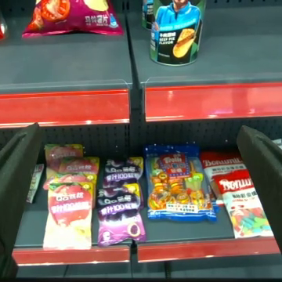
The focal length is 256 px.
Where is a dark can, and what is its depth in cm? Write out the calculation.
Position in the image: (176, 31)
Edges: (151, 29), (200, 33)
Size in the image = √((200 - 151)² + (33 - 29)²) = 49 px
Physical size ≈ 6.1 cm
Depth = focal length × physical size / size in the image = 256 × 6.1 / 49 = 31.9 cm
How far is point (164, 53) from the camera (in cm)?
33.2
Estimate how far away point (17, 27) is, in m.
0.476
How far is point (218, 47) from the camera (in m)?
0.370
